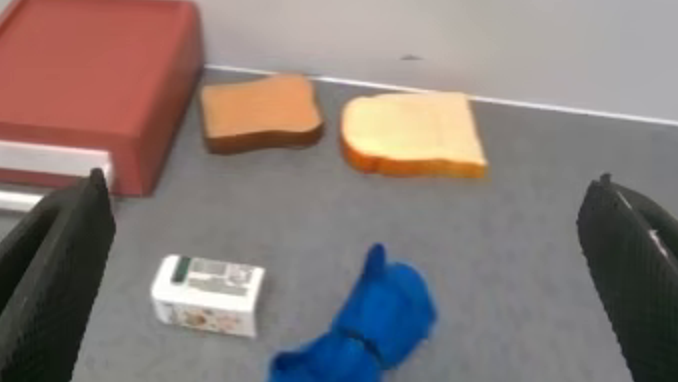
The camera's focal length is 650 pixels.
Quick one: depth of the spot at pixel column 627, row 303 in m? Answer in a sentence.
It's about 0.107m away.
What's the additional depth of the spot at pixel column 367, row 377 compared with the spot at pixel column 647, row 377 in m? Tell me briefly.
by 0.322m
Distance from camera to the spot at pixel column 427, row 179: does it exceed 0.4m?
yes
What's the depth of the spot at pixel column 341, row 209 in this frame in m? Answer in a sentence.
It's roughly 0.588m from the lens.
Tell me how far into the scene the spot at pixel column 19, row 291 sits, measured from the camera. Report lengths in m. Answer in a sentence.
I'd estimate 0.086m.
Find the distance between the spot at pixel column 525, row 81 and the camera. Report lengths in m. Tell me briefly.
Estimated at 0.685m.
